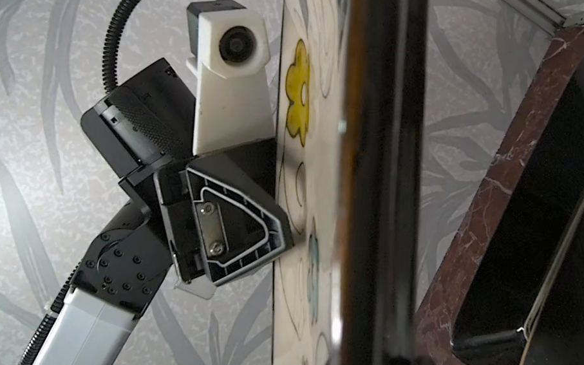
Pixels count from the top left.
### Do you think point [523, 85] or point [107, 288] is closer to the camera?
Point [107, 288].

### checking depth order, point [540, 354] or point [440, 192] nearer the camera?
Point [540, 354].

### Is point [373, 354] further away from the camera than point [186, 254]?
No.

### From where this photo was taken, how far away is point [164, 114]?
0.318 m.

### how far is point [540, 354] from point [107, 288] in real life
0.295 m.

